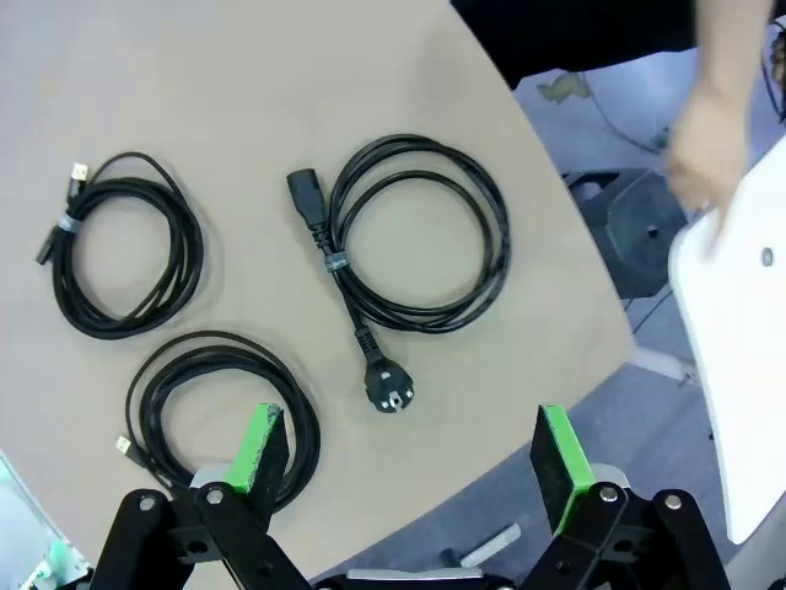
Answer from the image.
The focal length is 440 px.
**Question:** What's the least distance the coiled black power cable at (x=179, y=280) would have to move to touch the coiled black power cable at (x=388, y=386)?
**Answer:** 74 millimetres

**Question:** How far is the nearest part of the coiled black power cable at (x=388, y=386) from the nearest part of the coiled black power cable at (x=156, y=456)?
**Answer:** 44 millimetres

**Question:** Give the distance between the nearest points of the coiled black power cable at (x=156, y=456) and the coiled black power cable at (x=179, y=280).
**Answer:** 16 millimetres

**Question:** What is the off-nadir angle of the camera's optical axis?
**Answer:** 11°

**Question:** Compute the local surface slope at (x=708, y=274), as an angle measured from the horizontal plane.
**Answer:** 2°

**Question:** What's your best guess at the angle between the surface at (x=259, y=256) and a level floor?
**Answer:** 0°

